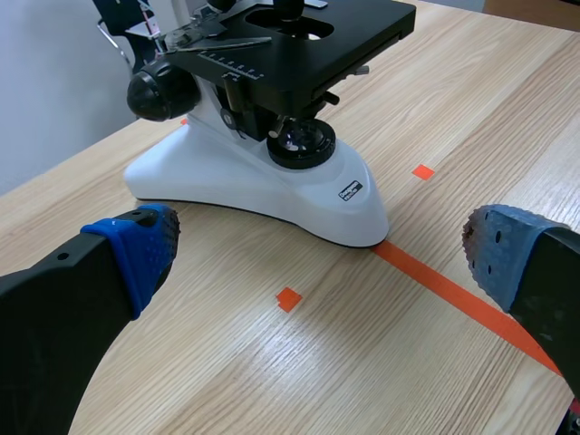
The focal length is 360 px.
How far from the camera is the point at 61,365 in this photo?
0.232 ft

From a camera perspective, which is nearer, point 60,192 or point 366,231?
point 366,231

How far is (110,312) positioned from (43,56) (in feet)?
4.60

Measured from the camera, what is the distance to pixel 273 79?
8.46 inches

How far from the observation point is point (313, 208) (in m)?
0.32

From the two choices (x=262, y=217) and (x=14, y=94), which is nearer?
(x=262, y=217)

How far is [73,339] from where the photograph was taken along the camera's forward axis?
0.243 feet

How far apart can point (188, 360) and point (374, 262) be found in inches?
7.37

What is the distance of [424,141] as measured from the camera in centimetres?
44.2

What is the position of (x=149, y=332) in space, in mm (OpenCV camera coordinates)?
(-128, 97, 318)

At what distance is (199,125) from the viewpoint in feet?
1.28

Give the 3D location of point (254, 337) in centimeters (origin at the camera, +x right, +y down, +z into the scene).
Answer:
(-3.3, 9.7, 30.5)

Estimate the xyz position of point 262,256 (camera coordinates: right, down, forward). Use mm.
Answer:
(-31, 32, 358)

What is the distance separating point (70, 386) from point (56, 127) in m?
1.45

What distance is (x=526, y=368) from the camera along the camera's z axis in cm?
26.6

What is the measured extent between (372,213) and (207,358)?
7.56 inches

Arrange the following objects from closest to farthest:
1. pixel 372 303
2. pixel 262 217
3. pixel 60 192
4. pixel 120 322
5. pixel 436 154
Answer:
pixel 120 322 → pixel 372 303 → pixel 262 217 → pixel 436 154 → pixel 60 192

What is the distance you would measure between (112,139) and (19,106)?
0.89 meters

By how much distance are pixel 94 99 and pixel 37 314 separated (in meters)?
1.50

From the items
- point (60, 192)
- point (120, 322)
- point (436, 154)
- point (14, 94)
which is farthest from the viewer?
point (14, 94)

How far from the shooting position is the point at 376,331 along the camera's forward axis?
29.7 centimetres

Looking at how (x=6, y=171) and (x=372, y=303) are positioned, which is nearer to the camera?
(x=372, y=303)

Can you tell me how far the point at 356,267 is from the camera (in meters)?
0.34
